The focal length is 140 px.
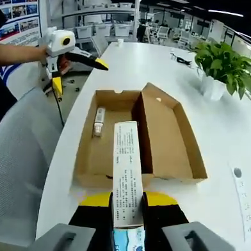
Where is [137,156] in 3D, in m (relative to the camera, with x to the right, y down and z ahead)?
(0.012, 0.030, 0.129)

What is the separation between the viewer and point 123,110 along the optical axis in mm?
496

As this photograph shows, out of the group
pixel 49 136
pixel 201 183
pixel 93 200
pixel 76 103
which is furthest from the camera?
pixel 76 103

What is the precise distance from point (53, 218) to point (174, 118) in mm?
480

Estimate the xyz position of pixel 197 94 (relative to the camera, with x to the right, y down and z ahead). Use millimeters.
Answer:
(382, -171, 635)

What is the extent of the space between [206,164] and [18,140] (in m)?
0.545

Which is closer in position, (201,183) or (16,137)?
(16,137)

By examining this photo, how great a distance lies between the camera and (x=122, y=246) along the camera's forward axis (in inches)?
7.15

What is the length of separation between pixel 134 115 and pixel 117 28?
7.225ft

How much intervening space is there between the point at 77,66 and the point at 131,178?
260.1cm

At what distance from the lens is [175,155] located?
328mm

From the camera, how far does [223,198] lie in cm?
26.7

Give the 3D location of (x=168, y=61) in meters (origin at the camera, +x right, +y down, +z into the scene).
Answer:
(0.349, -0.528, 0.982)

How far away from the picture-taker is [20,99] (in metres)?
0.299

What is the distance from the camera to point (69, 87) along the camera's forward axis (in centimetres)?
200.3

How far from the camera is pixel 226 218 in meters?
0.224

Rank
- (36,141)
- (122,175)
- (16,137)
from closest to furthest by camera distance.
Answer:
(122,175)
(16,137)
(36,141)

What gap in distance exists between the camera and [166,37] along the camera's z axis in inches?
178.89

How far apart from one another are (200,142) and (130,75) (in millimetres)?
517

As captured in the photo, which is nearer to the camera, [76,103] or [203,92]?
[76,103]

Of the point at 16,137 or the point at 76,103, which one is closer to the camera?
the point at 16,137

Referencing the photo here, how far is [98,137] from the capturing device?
1.342 ft

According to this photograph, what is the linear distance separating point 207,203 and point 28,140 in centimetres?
51.7
